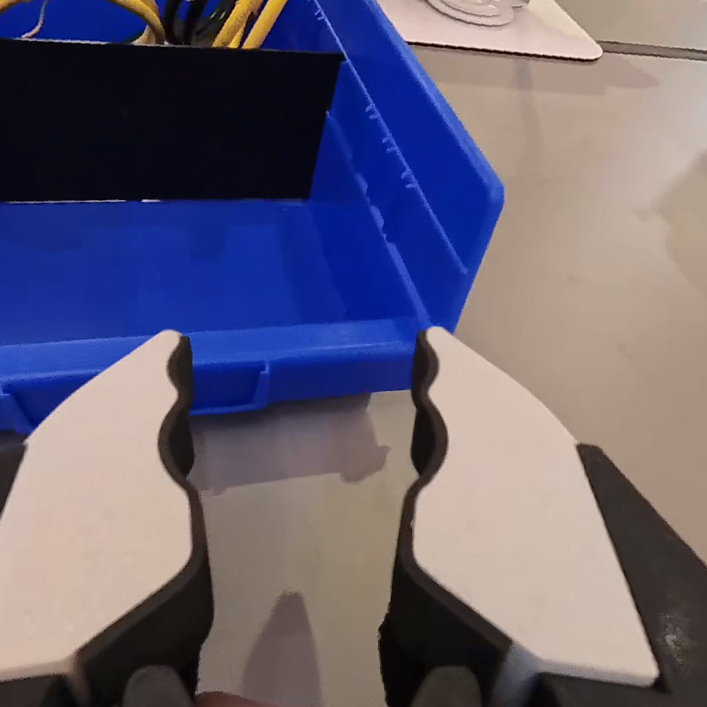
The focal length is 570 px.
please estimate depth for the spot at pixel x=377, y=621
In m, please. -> 0.181 metres
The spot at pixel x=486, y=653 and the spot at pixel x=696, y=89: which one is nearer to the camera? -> The spot at pixel x=486, y=653
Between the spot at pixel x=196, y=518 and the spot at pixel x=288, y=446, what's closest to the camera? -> The spot at pixel x=196, y=518
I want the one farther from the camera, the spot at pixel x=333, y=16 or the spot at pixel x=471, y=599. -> The spot at pixel x=333, y=16
